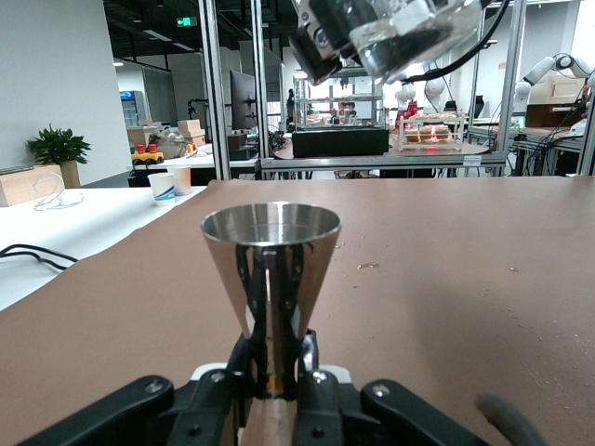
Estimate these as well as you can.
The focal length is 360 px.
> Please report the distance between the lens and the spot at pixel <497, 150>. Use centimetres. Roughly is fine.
Approximately 173 centimetres.
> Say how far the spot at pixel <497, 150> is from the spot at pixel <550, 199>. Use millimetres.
Looks like 979 millimetres.
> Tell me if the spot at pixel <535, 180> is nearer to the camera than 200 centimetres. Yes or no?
Yes.
